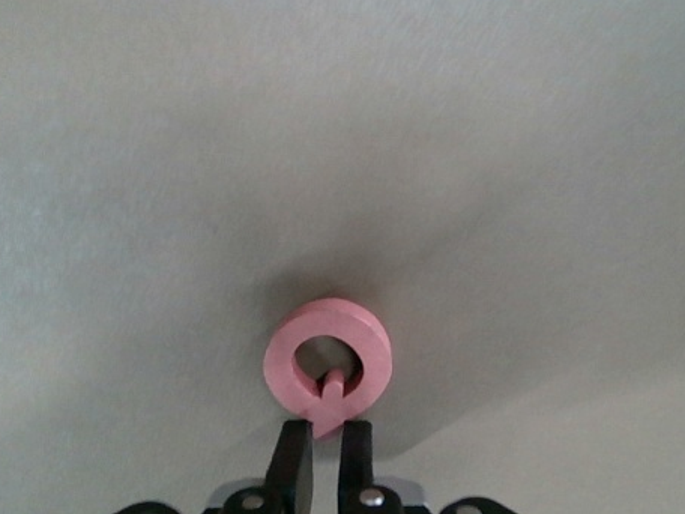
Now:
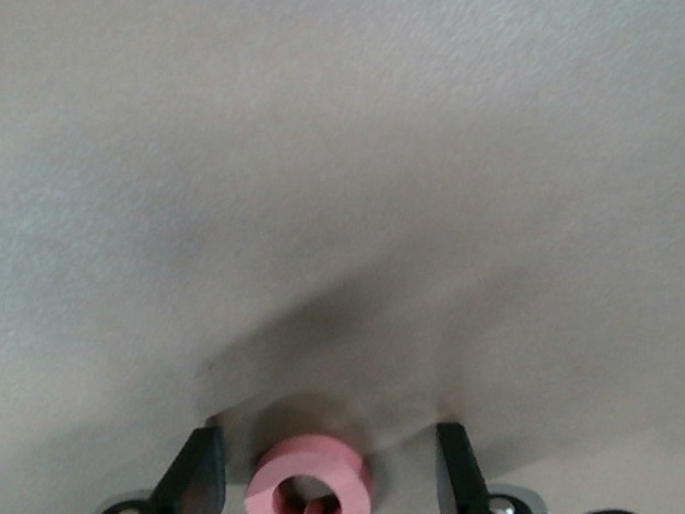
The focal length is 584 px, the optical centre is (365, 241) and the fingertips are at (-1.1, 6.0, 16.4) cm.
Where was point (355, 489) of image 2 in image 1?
[374, 344]
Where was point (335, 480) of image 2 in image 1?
[353, 337]
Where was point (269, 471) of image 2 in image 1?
[284, 337]
